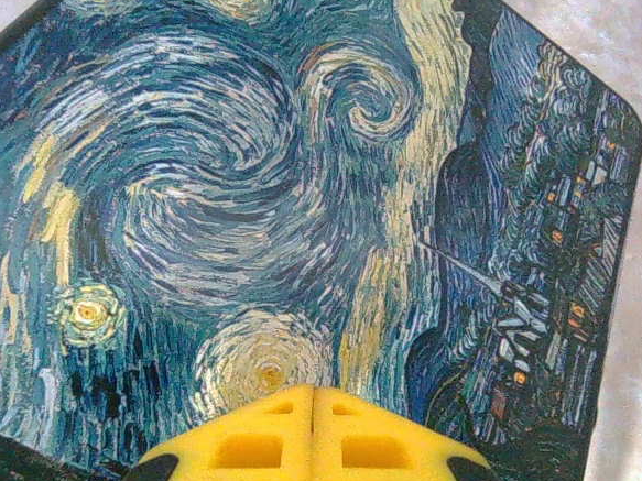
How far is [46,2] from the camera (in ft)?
0.332

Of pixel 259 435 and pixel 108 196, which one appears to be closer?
pixel 259 435

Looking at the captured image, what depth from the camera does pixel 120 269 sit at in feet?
0.310

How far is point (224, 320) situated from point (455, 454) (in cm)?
5.6

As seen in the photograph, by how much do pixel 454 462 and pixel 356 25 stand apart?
4.49 inches

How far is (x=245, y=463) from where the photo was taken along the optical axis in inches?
2.86

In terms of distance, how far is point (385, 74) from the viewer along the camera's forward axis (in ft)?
0.411

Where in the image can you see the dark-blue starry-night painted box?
(238, 182)

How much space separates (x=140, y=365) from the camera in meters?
0.090

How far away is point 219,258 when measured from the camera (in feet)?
0.335

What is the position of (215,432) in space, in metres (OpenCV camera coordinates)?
(-0.017, 0.032, 0.070)

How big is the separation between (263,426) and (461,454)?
0.104 feet

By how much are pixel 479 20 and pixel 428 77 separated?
0.123ft

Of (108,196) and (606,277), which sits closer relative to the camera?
(108,196)

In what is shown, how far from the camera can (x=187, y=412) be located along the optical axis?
0.295 feet

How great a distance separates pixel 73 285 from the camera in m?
0.090

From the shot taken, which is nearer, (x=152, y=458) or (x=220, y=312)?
(x=152, y=458)

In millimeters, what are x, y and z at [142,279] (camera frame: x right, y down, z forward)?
(-40, 9, 95)
